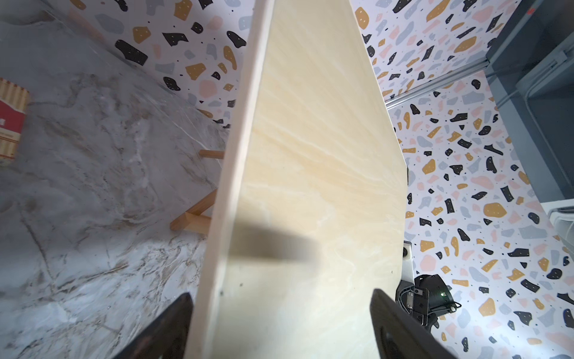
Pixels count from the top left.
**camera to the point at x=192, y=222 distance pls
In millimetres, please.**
I'd estimate 371 millimetres.

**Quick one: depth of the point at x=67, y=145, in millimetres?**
That's 277 millimetres.

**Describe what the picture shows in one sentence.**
A bare, light wooden tabletop is seen at a steep tilt above two blurry dark gripper fingers, with a grey marble-look surface on the left and a white wall speckled with pink, orange and black shapes behind it.

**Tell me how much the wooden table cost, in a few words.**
Can't tell from the photo.

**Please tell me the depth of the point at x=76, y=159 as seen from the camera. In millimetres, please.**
The camera is 281 millimetres from the point at x=76, y=159.

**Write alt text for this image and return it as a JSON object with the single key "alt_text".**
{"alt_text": "Tilted view of a pale wooden tabletop between dark gripper fingers, with a grey marbled floor and a colourful terrazzo-patterned wall."}

